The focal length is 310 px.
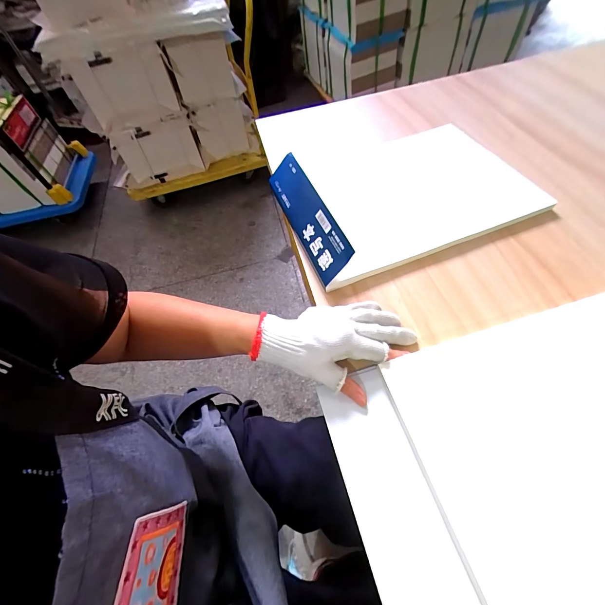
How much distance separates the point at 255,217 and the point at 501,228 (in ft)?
4.58

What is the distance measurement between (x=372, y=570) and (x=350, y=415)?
12.8cm

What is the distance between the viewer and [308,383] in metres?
1.20

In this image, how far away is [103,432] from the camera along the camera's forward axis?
21.1 centimetres

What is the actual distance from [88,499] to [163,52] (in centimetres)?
163.7

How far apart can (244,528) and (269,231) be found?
1.46 meters

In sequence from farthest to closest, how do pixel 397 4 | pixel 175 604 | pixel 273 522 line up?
pixel 397 4
pixel 273 522
pixel 175 604

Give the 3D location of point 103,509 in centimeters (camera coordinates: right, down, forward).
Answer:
(-11.9, 12.4, 18.4)

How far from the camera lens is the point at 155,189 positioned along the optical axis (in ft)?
5.36

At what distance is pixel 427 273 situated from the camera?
429 millimetres

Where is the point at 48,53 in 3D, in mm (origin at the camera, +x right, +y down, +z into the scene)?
(-996, -978, 1207)

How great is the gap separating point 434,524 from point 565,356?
0.24m

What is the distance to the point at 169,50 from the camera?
1.25m

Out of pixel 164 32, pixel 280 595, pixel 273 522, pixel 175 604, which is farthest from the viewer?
pixel 164 32

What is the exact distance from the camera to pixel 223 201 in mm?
1833

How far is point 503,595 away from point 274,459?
264mm

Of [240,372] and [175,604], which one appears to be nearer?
[175,604]

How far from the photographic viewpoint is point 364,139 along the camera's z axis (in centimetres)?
80.7

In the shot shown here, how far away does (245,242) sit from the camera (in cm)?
166.1

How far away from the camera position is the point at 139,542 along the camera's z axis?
210mm

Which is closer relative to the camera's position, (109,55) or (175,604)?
(175,604)

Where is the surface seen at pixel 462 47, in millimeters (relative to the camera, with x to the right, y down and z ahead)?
(965, -1540, 1854)

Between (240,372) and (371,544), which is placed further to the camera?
(240,372)
